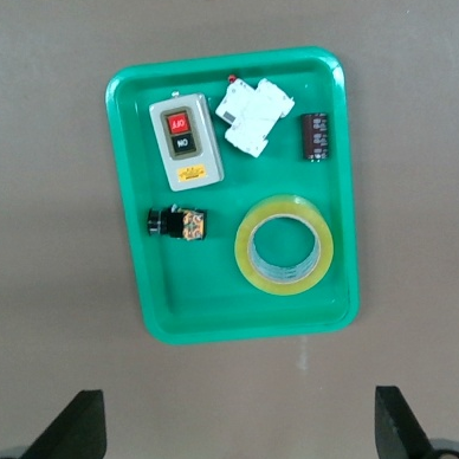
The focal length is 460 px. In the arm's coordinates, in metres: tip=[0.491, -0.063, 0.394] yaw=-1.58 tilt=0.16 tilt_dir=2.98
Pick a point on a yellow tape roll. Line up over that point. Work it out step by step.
Yellow tape roll: at (284, 280)
Where the gripper would land: (269, 200)
Gap right in the image ≈ 0.016 m
Gap up in the image ≈ -0.094 m
Image right, in the arm's axes = (cos(yaw), sin(yaw)) = (cos(-1.58), sin(-1.58)) = (-0.009, -1.000)
Image up, in the arm's axes = (-sin(yaw), cos(yaw)) = (1.000, -0.009)
Move = gap right × image right + gap up × image up = 0.016 × (-0.009, -1.000) + (-0.094) × (1.000, -0.009) = (-0.094, -0.015) m
New position = tip + move = (0.491, -0.063) + (-0.094, -0.015) = (0.397, -0.078) m
Length of the move = √((-0.094)² + (-0.015)²) = 0.095 m
Lined up to begin with (within 0.02 m)? 0.095 ≥ 0.02, so no
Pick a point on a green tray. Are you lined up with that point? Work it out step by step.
Green tray: at (198, 298)
Where the gripper would land: (269, 200)
Gap right in the image ≈ -0.095 m
Gap up in the image ≈ -0.134 m
Image right, in the arm's axes = (cos(yaw), sin(yaw)) = (cos(-1.58), sin(-1.58)) = (-0.009, -1.000)
Image up, in the arm's axes = (-sin(yaw), cos(yaw)) = (1.000, -0.009)
Move = gap right × image right + gap up × image up = -0.095 × (-0.009, -1.000) + (-0.134) × (1.000, -0.009) = (-0.133, 0.096) m
New position = tip + move = (0.491, -0.063) + (-0.133, 0.096) = (0.358, 0.033) m
Length of the move = √((-0.133)² + 0.096²) = 0.164 m
Lined up (within 0.02 m)? 0.164 ≥ 0.02, so no
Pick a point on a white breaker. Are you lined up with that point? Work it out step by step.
White breaker: at (252, 111)
Where the gripper would land: (269, 200)
Gap right in the image ≈ -0.017 m
Gap up in the image ≈ 0.098 m
Image right, in the arm's axes = (cos(yaw), sin(yaw)) = (cos(-1.58), sin(-1.58)) = (-0.009, -1.000)
Image up, in the arm's axes = (-sin(yaw), cos(yaw)) = (1.000, -0.009)
Move = gap right × image right + gap up × image up = -0.017 × (-0.009, -1.000) + 0.098 × (1.000, -0.009) = (0.098, 0.016) m
New position = tip + move = (0.491, -0.063) + (0.098, 0.016) = (0.589, -0.047) m
Length of the move = √(0.098² + 0.016²) = 0.099 m
Lined up (within 0.02 m)? 0.099 ≥ 0.02, so no
